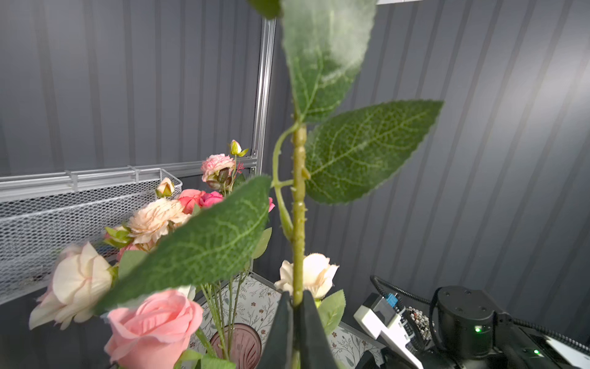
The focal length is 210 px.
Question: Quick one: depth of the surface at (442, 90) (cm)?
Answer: 53.6cm

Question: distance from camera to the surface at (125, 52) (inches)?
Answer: 15.9in

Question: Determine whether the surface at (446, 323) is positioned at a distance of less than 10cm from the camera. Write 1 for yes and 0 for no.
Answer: 0

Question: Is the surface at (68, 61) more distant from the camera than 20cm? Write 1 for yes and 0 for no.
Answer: 1

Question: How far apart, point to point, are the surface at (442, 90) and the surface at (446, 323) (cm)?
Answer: 51.2cm

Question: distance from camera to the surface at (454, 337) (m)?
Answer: 0.266m

